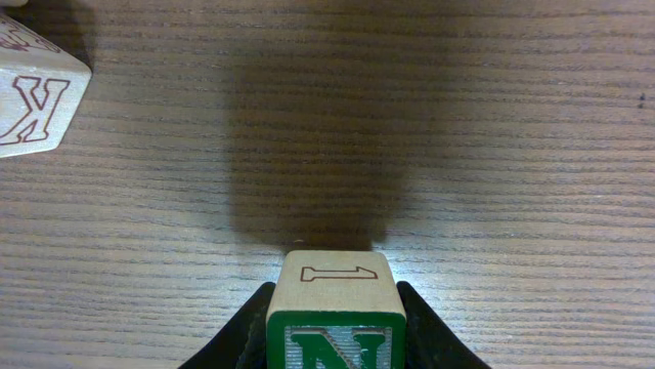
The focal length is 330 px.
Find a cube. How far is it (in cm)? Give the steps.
Pixel: (335, 316)
Edge pixels: (268, 310), (403, 310)
Span in pixels = 403 - 268 = 135 px
True span ≈ 2.9 cm
Distance = focal length * true span / span in pixels = 330 * 2.9 / 135 = 7.1 cm
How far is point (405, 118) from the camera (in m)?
0.104
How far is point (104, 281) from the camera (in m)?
0.115
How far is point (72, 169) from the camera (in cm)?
10.6
